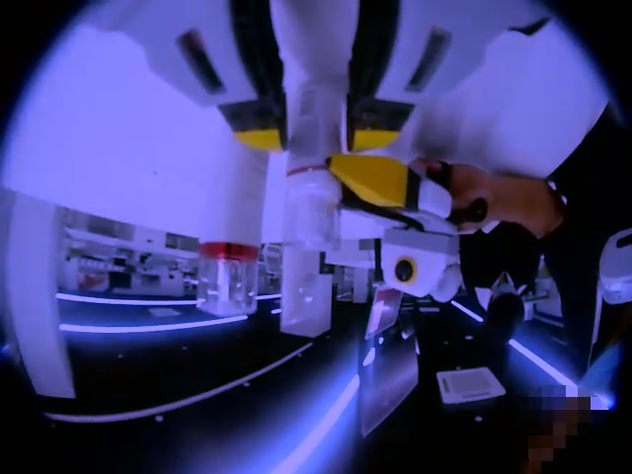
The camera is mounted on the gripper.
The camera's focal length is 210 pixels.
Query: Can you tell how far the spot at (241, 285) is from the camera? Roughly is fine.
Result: 137 mm
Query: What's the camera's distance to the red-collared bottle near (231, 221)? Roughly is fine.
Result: 127 mm
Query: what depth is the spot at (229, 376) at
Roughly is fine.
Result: 2709 mm
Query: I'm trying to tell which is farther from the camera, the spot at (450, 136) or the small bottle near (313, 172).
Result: the spot at (450, 136)
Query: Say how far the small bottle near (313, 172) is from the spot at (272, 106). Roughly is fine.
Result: 41 mm
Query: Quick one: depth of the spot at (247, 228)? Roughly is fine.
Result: 135 mm
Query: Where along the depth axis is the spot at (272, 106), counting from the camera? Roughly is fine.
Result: 72 mm
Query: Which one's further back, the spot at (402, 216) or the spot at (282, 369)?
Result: the spot at (282, 369)
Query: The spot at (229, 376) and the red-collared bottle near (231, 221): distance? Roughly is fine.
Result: 3737 mm
